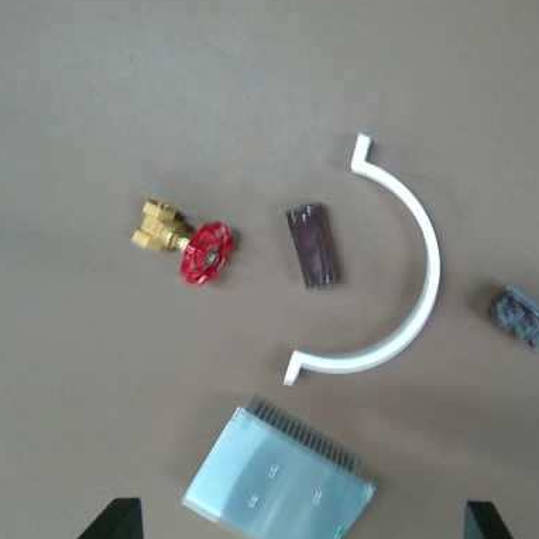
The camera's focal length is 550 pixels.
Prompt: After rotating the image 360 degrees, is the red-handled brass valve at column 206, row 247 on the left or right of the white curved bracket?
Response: Left.

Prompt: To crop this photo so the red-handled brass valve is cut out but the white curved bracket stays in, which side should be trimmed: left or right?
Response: Left.

